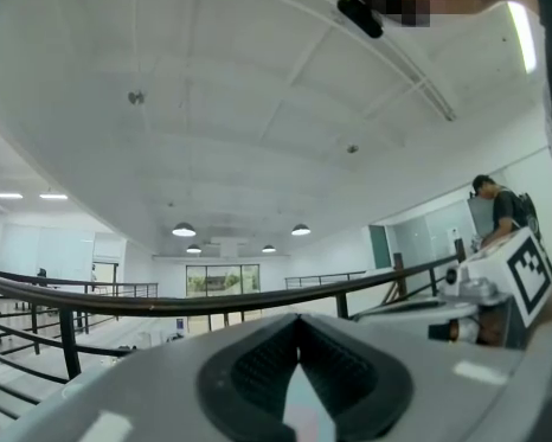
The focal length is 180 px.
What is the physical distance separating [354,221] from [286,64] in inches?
169.96

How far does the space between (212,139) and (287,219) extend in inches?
176.21

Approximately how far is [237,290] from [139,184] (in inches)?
212.66

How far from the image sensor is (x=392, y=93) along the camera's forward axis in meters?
2.361

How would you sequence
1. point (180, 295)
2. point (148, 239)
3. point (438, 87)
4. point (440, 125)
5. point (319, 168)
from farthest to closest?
point (180, 295) > point (148, 239) > point (319, 168) > point (440, 125) > point (438, 87)

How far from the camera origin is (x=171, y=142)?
11.175 ft

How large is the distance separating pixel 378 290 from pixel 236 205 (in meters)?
5.051

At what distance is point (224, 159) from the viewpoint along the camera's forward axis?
4.166 meters

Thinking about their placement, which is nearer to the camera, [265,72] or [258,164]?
[265,72]

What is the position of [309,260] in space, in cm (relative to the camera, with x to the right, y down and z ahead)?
(139.8, 163.9, 725.4)

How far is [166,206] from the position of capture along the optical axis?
558.2cm

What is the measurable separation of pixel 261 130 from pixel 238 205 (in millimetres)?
3210

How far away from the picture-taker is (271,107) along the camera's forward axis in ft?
9.558

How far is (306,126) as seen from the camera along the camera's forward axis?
3.332 meters

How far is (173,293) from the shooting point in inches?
267.73

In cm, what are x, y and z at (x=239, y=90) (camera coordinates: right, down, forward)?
(-62.5, -211.1, 256.2)

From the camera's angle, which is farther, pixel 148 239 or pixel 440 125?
pixel 148 239

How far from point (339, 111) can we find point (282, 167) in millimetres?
2075

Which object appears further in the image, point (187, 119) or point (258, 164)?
point (258, 164)

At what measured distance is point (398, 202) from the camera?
3752 millimetres

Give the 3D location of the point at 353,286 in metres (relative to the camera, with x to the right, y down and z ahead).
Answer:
(0.504, 0.429, 1.059)

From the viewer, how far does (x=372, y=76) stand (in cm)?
214.5

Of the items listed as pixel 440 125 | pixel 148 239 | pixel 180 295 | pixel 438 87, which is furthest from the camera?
pixel 180 295
